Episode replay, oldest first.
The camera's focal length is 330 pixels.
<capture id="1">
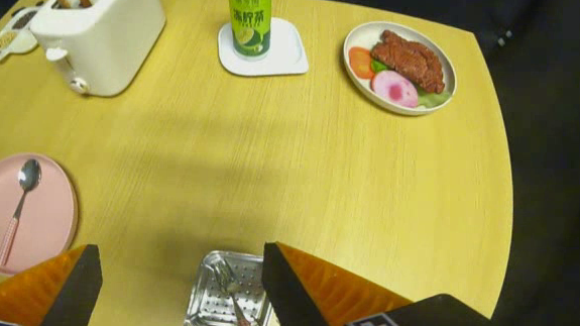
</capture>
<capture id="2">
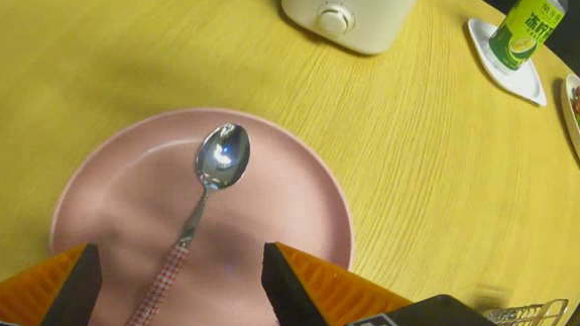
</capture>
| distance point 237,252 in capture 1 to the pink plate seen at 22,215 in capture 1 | 12 inches. |
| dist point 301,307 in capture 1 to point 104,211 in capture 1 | 14 inches. |
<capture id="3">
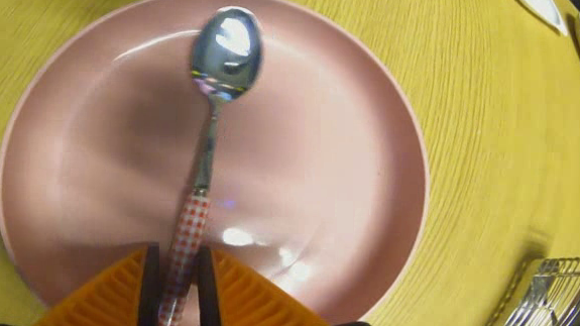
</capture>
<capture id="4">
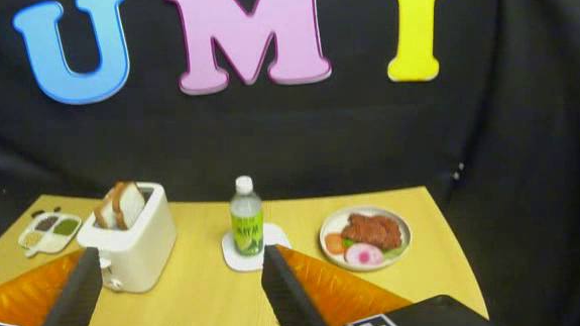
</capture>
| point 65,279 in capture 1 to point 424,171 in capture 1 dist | 18 inches. |
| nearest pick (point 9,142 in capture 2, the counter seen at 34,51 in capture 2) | Point 9,142 in capture 2. |
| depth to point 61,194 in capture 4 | 36 inches. |
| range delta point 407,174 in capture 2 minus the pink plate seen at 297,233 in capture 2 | 2 inches. |
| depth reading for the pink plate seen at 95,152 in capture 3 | 5 inches. |
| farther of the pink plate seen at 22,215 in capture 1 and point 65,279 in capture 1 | The pink plate seen at 22,215 in capture 1. |
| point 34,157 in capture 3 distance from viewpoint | 5 inches. |
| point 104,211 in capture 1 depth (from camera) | 15 inches. |
